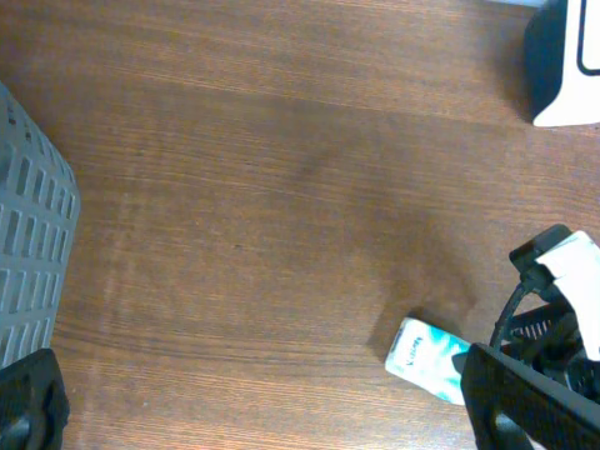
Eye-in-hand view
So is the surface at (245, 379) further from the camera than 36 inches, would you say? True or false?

false

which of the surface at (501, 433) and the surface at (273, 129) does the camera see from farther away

the surface at (273, 129)

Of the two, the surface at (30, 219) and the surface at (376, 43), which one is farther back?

the surface at (376, 43)

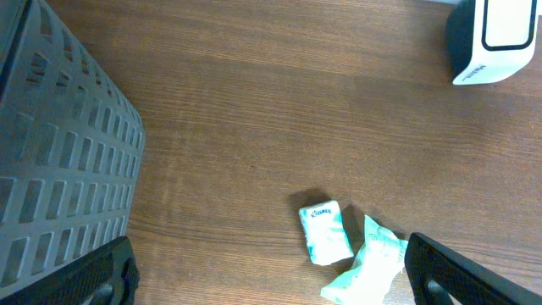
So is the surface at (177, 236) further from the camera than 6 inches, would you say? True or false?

true

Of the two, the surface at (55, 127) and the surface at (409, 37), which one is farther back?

the surface at (409, 37)

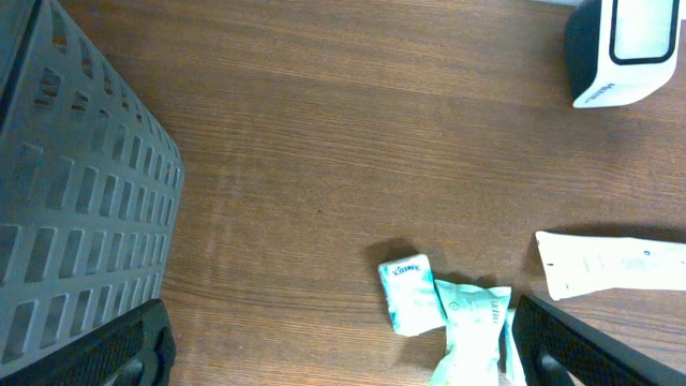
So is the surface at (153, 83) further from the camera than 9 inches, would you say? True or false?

true

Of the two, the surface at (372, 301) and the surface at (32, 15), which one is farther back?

the surface at (372, 301)

